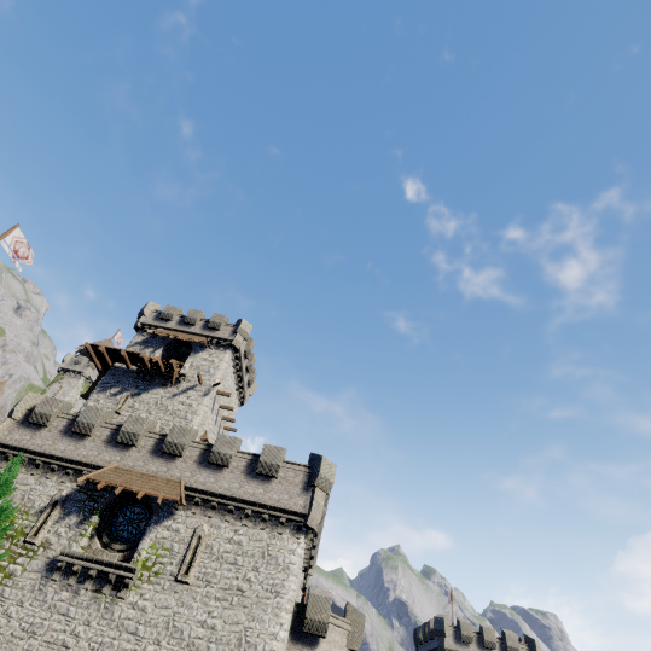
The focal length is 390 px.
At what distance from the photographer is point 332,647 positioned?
2222 centimetres

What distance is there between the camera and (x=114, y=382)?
33750 millimetres

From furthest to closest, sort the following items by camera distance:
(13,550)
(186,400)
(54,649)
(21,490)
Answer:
1. (186,400)
2. (21,490)
3. (13,550)
4. (54,649)

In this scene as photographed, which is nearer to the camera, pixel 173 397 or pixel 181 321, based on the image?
pixel 173 397

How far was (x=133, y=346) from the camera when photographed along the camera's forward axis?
121ft

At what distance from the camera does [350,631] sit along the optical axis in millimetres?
23388

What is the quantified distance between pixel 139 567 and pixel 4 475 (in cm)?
804

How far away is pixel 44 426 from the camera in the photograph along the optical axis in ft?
79.4

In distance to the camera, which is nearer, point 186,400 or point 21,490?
point 21,490

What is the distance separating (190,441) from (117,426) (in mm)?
4926

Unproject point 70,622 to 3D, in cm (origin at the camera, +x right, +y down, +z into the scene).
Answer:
(-1204, 1403, 1796)

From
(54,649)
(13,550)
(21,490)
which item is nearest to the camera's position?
(54,649)

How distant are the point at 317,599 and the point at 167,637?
8.33 m

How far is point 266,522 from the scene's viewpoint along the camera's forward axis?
21.7 m

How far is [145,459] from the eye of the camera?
23286 mm

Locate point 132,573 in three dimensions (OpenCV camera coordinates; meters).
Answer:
(-9.72, 12.45, 19.16)

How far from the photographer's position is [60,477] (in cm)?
2251

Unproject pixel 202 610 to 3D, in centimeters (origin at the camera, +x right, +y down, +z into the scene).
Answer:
(-605, 1393, 1872)

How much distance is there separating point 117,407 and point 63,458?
9169 millimetres

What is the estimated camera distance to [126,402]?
32206 mm

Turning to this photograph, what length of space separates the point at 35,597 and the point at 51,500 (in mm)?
4661

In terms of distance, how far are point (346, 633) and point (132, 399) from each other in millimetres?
23502

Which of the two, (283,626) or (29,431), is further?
(29,431)
